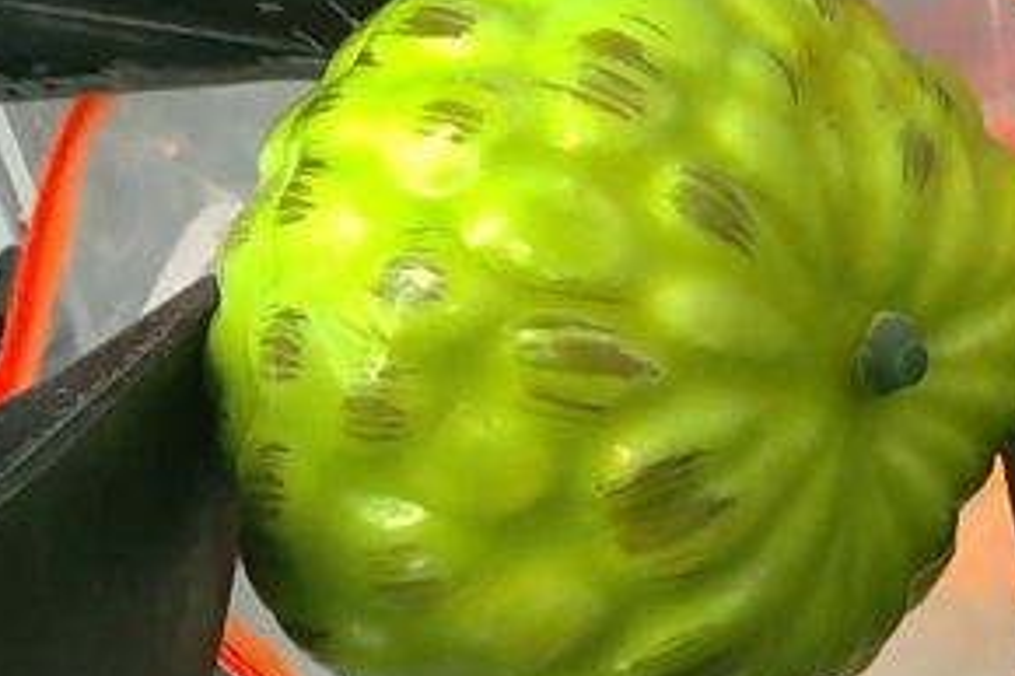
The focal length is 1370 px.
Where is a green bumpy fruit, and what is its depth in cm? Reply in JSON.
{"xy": [642, 299], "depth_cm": 9.6}
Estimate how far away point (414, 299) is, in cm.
9.7
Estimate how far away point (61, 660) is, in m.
0.099
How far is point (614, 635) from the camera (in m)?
0.097
